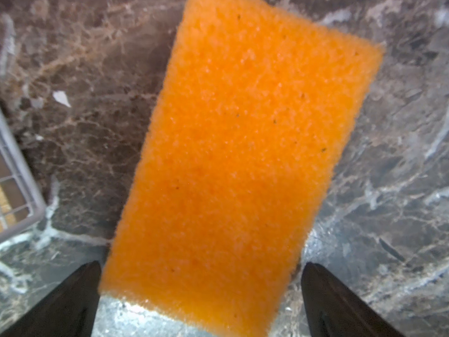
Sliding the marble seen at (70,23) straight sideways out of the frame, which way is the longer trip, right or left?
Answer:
Right.
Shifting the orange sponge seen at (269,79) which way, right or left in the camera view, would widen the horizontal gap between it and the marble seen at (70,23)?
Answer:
Right.
